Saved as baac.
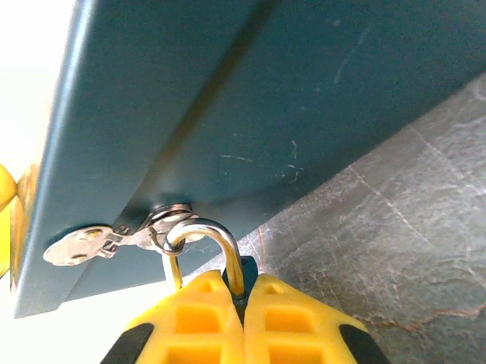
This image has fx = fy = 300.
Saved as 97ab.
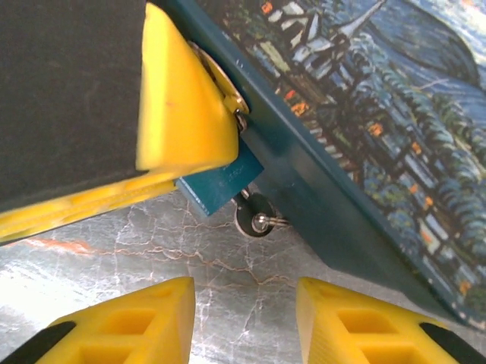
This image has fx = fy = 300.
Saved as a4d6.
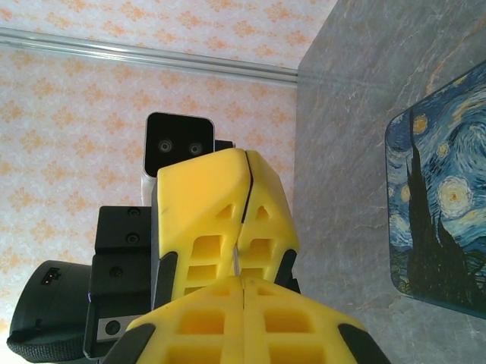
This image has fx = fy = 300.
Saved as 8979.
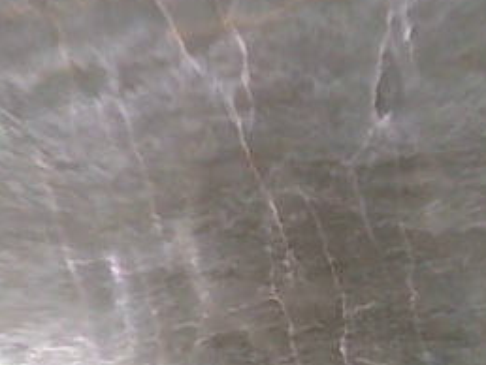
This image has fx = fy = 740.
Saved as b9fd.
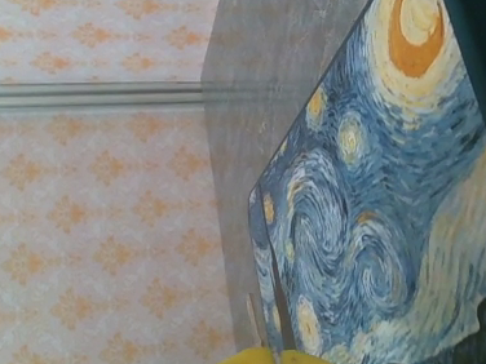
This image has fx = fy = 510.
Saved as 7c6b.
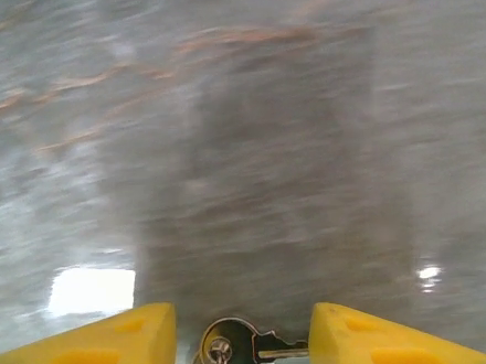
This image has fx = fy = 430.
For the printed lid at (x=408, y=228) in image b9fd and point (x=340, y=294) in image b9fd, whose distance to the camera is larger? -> Point (x=340, y=294) in image b9fd is the farther one.
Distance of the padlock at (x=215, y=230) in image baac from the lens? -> 0.080 meters, roughly.
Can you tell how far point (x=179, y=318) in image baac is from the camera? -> It's 0.068 meters away.
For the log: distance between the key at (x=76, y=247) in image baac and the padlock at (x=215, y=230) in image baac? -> About 0.036 meters.
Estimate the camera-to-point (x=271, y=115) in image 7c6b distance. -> Point (x=271, y=115) in image 7c6b sits about 0.086 meters away.
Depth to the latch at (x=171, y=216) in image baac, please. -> Somewhere near 0.080 meters.
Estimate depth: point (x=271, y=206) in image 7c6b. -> Somewhere near 0.091 meters.
